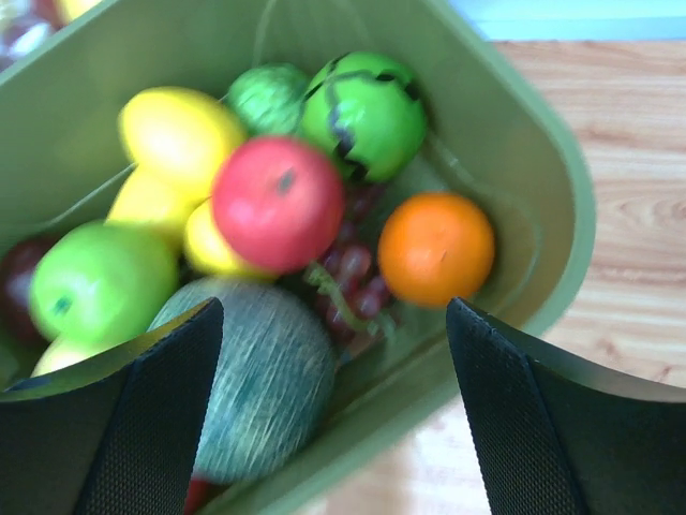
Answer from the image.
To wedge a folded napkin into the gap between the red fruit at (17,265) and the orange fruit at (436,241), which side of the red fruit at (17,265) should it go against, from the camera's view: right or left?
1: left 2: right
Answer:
2
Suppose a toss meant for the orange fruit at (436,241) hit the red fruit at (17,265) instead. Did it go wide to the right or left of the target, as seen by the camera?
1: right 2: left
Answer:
2
